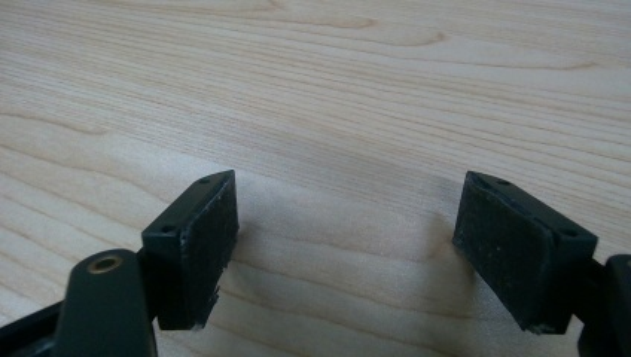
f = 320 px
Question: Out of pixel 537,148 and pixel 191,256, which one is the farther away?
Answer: pixel 537,148

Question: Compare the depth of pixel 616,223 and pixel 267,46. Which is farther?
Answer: pixel 267,46

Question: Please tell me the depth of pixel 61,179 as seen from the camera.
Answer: 11.5 centimetres

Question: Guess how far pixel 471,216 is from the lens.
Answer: 8.5 centimetres

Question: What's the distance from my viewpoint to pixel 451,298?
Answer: 9.5 centimetres

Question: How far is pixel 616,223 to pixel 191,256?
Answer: 13.1 centimetres

